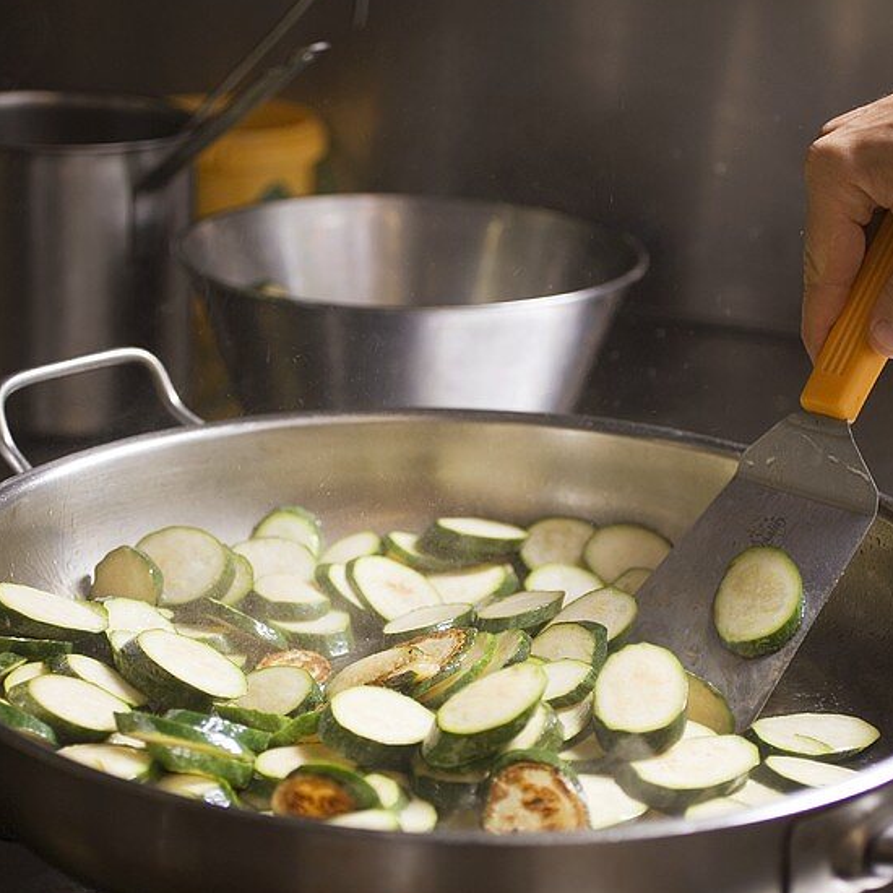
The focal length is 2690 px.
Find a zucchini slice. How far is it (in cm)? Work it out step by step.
Pixel: (690, 773)
Edge pixels: (624, 789), (760, 754)
Span in the image = √((760 − 624)² + (789 − 754)²) = 140 px
Actual span ≈ 5.2 cm
Depth = focal length × actual span ÷ span in the image = 2690 × 5.2 ÷ 140 = 99.9 cm
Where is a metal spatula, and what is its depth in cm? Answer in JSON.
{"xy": [785, 500], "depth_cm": 109.8}
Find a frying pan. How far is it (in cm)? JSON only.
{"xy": [502, 885], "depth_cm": 84.4}
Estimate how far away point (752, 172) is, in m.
1.494
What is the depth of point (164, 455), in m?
1.165
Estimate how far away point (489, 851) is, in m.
0.838
